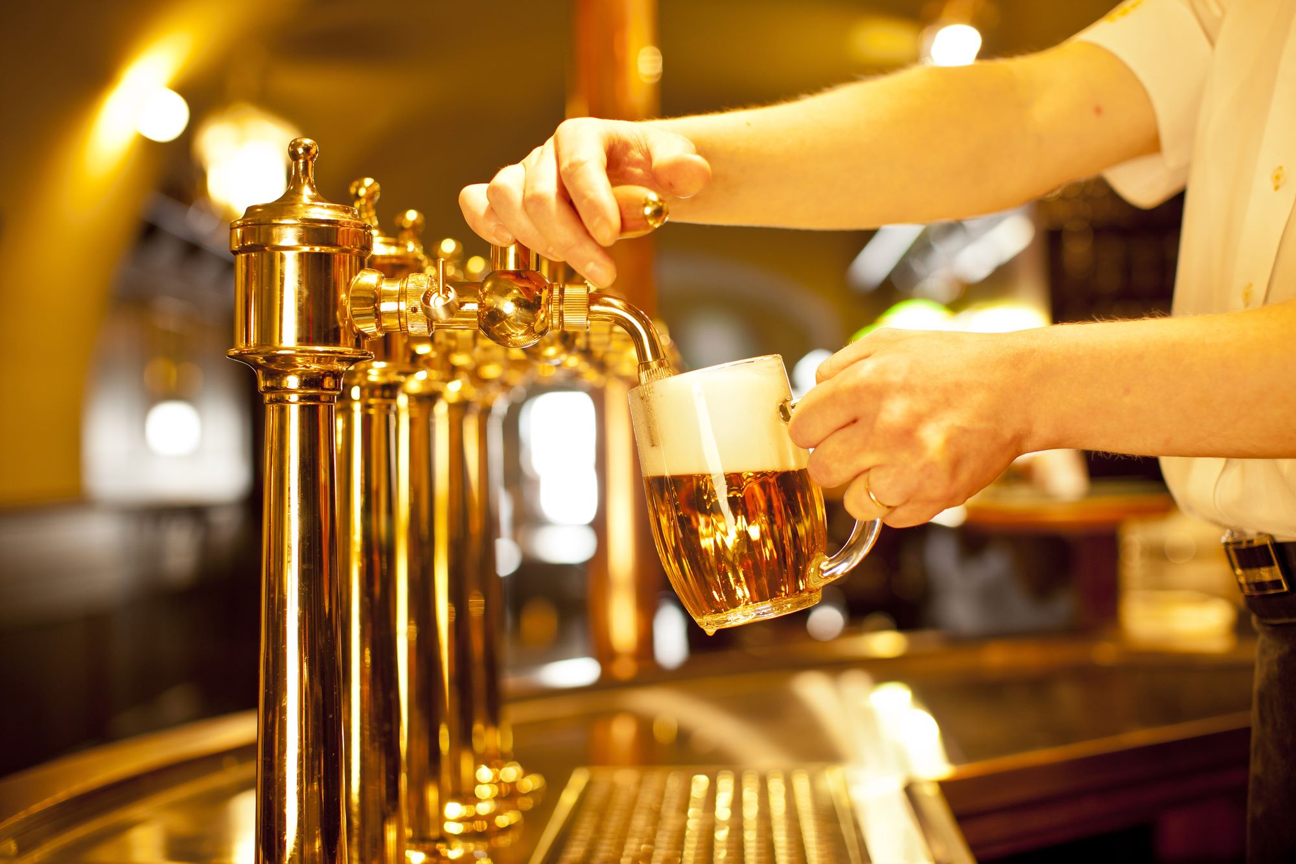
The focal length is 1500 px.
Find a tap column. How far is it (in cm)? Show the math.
Pixel: (297, 497)
Opposite edges: (297, 139), (302, 860)
Apparent size = √((302 − 297)² + (860 − 139)²) = 721 px
Real size ≈ 36.4 cm
Depth = focal length × real size / apparent size = 1500 × 36.4 / 721 = 75.7 cm
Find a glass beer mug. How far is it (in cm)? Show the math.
Pixel: (736, 494)
Opposite edges: (689, 373), (780, 614)
Apparent size = √((780 − 689)² + (614 − 373)²) = 258 px
Real size ≈ 13.7 cm
Depth = focal length × real size / apparent size = 1500 × 13.7 / 258 = 79.7 cm
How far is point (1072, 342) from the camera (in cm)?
80.2
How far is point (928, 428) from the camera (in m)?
0.786
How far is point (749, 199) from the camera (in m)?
1.042
